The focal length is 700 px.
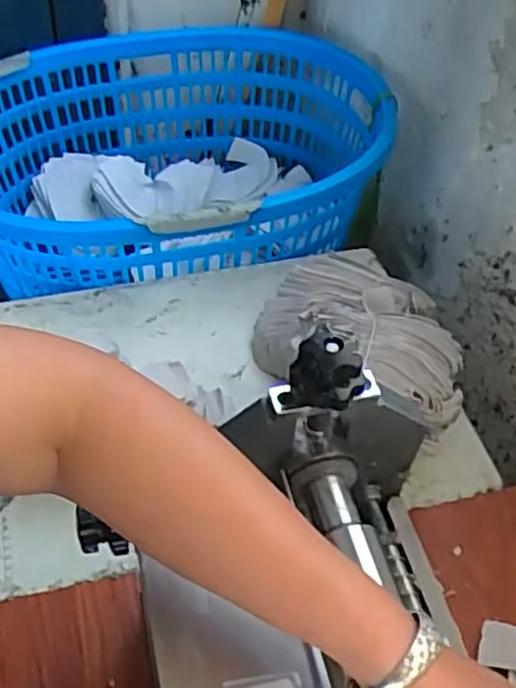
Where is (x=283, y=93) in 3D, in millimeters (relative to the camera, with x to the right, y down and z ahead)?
(45, -444, 1240)

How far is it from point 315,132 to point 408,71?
0.218 metres

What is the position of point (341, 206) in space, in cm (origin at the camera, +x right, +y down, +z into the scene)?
(11.6, -19.1, 97.9)

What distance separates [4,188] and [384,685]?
3.469 ft

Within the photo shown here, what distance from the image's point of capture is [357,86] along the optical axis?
110.7cm

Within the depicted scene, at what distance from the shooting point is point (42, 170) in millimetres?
1203

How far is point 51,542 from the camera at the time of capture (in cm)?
67.3

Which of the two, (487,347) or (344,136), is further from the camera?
(344,136)

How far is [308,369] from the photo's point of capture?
1.379 feet

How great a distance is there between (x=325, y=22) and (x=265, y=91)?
8.33 inches

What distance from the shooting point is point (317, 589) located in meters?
0.338

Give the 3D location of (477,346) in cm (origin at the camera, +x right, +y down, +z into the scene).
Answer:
(31.6, 0.4, 103.1)

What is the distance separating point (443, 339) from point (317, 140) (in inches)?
25.01

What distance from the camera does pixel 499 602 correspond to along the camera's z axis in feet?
2.180

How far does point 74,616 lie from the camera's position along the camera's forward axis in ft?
2.061

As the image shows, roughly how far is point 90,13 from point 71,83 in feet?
0.732

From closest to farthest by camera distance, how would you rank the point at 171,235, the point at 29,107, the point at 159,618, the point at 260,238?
the point at 159,618, the point at 171,235, the point at 260,238, the point at 29,107

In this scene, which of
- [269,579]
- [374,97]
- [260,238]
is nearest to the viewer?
[269,579]

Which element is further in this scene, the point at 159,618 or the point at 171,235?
the point at 171,235

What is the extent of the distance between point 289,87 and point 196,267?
48.2 cm

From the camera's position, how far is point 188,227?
838 mm

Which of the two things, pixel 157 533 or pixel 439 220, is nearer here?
pixel 157 533

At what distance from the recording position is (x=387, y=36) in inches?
44.46
